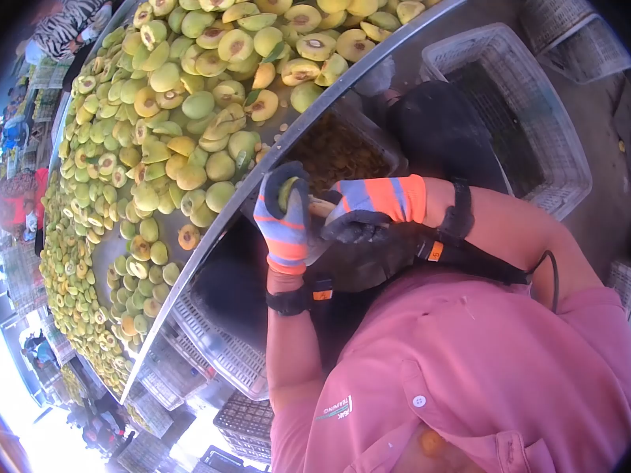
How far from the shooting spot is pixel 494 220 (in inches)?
9.06

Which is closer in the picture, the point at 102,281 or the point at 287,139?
the point at 287,139

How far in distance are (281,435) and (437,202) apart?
0.350 meters

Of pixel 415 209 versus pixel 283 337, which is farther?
pixel 283 337

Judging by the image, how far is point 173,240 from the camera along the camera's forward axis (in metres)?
0.523

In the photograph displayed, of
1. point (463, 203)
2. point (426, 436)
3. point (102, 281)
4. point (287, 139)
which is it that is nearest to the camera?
point (426, 436)

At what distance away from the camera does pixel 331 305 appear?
362 millimetres

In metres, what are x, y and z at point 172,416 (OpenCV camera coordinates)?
(-1.466, 1.793, 1.616)

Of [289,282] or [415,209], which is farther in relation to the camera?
[289,282]

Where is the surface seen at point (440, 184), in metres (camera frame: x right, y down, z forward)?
(0.145, -0.062, 0.251)

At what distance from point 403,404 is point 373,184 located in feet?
0.765

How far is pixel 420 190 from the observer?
0.847 ft

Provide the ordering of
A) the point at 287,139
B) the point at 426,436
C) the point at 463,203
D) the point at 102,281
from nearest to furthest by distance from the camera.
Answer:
the point at 426,436 < the point at 463,203 < the point at 287,139 < the point at 102,281

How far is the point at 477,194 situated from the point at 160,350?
1.413m

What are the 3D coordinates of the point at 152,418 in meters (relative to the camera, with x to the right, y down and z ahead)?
(-1.517, 1.653, 1.365)

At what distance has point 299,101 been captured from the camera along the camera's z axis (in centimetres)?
34.0

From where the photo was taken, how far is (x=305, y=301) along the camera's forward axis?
1.134ft

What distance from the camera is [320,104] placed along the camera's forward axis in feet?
1.028

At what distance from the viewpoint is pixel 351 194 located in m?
0.279

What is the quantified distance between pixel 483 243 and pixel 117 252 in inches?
35.22

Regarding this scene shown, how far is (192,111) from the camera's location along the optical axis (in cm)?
34.2

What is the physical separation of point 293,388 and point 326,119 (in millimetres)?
683

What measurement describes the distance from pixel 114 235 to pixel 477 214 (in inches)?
34.73
